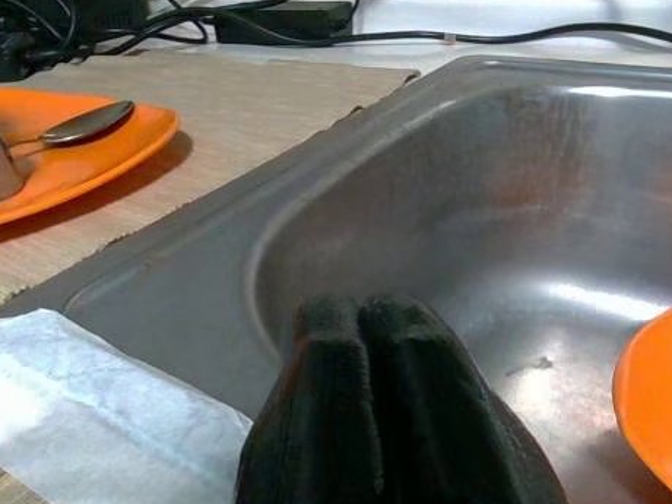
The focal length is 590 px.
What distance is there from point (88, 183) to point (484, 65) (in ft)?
1.049

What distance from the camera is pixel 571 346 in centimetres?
43.2

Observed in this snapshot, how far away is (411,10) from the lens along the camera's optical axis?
55.3 centimetres

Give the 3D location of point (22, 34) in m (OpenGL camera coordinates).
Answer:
(-0.301, 0.209, -0.551)

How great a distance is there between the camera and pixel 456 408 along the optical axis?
0.219 feet

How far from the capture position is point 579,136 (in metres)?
0.413

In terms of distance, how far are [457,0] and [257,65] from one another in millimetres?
192

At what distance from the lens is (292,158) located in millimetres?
302

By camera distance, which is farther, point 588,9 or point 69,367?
point 588,9

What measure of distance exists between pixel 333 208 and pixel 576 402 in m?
0.221

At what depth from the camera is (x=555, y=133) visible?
41.4 cm

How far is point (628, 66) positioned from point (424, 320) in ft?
1.347

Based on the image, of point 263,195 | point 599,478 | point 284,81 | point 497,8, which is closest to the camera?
point 263,195

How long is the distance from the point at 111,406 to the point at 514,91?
35.6cm

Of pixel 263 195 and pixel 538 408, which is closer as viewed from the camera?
pixel 263 195

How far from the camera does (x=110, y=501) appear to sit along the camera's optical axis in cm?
11.2

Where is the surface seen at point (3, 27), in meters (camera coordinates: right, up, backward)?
(-0.323, 0.218, -0.557)

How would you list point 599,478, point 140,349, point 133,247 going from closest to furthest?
point 140,349 < point 133,247 < point 599,478

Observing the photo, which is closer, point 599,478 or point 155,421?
point 155,421

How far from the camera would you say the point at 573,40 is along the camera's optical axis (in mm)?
489

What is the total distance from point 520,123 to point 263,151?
7.75 inches

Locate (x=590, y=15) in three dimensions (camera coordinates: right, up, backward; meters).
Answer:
(0.206, 0.192, -0.483)

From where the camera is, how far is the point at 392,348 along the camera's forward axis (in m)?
0.077
